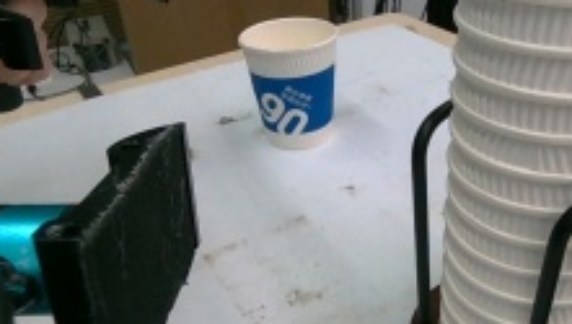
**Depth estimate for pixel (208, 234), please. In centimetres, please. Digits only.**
39

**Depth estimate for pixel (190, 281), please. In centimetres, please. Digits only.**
35

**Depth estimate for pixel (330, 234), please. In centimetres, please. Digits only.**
38

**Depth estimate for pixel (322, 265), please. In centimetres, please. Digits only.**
35

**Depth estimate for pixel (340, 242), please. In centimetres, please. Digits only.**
37

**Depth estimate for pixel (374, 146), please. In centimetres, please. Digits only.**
47

